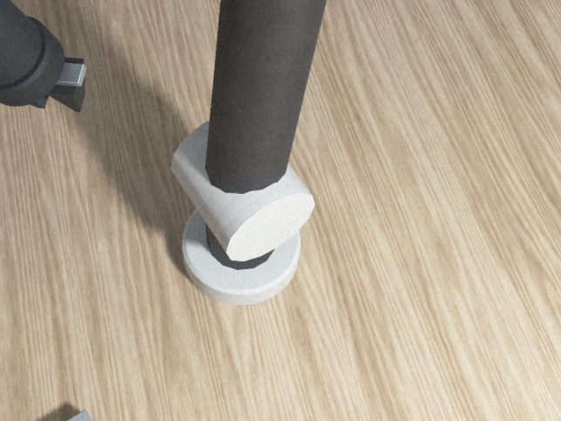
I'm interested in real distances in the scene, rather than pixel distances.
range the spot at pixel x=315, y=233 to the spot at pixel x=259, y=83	340 millimetres
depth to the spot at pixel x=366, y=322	842 millimetres
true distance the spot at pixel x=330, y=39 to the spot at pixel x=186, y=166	391 millimetres
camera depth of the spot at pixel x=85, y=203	898 millimetres
